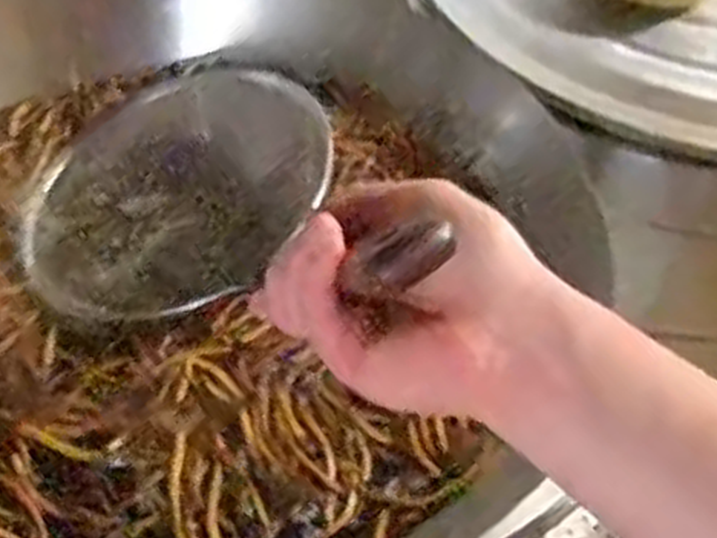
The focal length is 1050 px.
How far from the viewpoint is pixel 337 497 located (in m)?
0.650

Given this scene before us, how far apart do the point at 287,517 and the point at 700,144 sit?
0.503 metres

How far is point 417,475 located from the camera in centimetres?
65.9

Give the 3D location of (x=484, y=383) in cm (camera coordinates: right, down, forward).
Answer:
(4.4, 4.3, 39.6)

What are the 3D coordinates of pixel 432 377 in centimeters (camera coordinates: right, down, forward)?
(2.6, 4.1, 40.1)

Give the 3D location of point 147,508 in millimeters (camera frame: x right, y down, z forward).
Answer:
(-130, 148, 627)

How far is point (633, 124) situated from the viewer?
0.940 metres

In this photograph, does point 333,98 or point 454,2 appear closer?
point 333,98

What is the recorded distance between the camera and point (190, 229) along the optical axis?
0.775 meters

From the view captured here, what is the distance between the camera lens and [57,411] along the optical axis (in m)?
0.666

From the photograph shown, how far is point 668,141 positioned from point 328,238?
59.3 cm

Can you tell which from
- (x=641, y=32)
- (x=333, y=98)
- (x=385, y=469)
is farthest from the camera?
(x=641, y=32)

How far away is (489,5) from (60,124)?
421 mm

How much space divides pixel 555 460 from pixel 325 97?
19.28 inches

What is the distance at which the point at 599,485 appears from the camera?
38.9 cm

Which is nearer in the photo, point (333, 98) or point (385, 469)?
point (385, 469)

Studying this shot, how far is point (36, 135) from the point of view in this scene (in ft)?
2.722

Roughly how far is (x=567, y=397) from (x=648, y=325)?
2.464 ft

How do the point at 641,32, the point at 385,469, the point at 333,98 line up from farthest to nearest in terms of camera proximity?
1. the point at 641,32
2. the point at 333,98
3. the point at 385,469

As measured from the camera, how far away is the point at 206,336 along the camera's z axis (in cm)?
71.0

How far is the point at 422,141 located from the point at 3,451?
397 mm

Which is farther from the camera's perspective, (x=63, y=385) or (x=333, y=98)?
(x=333, y=98)

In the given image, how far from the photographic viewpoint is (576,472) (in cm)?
39.2
